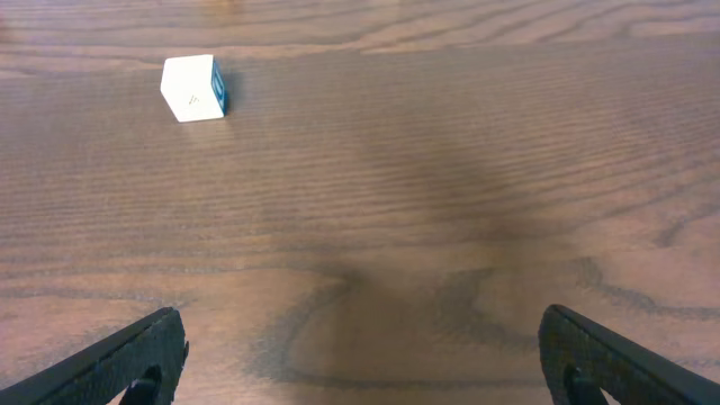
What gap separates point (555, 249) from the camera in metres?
0.20

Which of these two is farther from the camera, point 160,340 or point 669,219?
point 669,219

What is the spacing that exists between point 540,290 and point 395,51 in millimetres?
200

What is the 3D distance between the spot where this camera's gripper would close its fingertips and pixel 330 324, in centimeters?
9.2

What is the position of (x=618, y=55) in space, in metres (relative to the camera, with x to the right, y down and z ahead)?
(0.207, -0.114, 0.285)

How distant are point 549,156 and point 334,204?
5.58 inches

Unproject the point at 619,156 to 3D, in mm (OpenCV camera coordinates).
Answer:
(171, -28, 235)

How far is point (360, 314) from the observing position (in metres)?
0.18

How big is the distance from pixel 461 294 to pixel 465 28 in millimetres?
223

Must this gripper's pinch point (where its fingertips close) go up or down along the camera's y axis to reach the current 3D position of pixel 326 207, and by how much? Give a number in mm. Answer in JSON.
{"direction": "up", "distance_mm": 31}

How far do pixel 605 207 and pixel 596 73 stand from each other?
0.12 meters

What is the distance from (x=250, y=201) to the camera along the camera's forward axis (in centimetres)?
21.6

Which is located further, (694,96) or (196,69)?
(694,96)

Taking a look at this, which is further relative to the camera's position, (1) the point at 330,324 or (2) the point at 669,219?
(2) the point at 669,219

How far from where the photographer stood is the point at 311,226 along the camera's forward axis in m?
0.21

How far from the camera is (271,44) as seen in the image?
28.8cm

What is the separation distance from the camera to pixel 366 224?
0.21 meters

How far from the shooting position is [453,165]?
0.23m

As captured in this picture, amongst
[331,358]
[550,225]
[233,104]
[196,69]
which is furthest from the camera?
[233,104]

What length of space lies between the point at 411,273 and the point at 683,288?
5.68 inches

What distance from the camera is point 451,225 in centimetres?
20.9

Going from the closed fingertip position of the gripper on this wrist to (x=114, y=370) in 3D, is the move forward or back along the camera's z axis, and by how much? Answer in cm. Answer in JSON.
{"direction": "back", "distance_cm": 2.1}

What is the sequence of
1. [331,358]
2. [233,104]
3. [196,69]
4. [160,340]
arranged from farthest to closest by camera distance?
[233,104] > [196,69] > [331,358] > [160,340]

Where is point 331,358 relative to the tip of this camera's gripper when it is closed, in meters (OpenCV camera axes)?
(-0.012, 0.040, 0.079)

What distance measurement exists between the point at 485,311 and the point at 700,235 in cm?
13.7

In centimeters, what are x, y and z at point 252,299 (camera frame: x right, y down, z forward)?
(-5.3, 5.1, 18.7)

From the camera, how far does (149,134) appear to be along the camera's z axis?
9.51 inches
